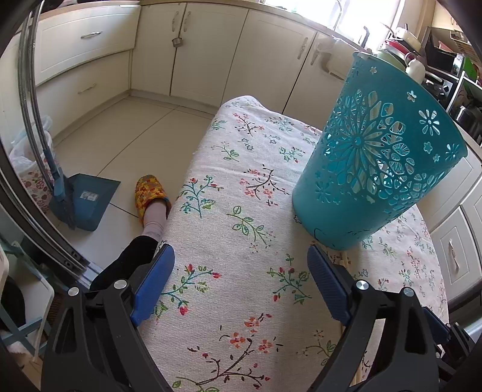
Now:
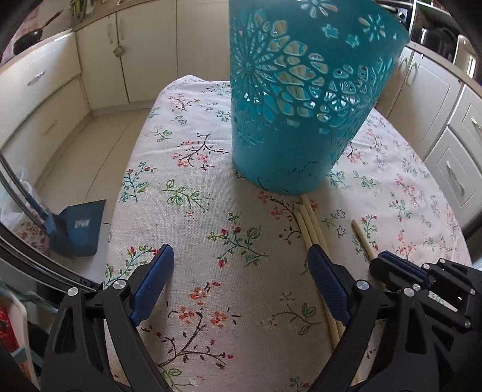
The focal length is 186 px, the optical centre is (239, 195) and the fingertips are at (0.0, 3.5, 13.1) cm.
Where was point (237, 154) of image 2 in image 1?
[301, 200]
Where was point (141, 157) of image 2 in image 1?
[207, 170]
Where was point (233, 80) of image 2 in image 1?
[333, 140]
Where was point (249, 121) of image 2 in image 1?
[334, 183]
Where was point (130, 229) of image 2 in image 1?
[190, 245]
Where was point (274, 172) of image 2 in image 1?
[334, 229]
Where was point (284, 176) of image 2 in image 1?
[340, 234]
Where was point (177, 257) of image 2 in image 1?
[238, 285]
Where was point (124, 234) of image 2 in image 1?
[184, 249]
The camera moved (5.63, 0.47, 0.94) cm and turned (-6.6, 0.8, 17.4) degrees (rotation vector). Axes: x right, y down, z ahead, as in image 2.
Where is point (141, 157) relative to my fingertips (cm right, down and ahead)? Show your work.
Same point in image 1: (207, 170)
Lens distortion: too large to triangulate
Estimated depth ≈ 16.7 cm
Right of the camera ≈ -10.0 cm
Down from the camera ≈ -3.8 cm
From the fingertips = (right, down, depth) − fingertips = (-10.0, -3.8, 16.7) − (0.0, 3.5, 13.1) = (-10.0, -7.3, 3.6) cm
Between the fingers? no
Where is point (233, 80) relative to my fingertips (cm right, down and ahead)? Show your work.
Same point in image 1: (333, 140)
Lens distortion: too large to triangulate
Estimated depth ≈ 11.1 cm
Right of the camera ≈ -0.5 cm
Down from the camera ≈ -7.9 cm
From the fingertips = (right, down, depth) − fingertips = (-0.5, -7.9, 11.1) − (0.0, 3.5, 13.1) = (-0.5, -11.4, -2.0) cm
Between the fingers? no
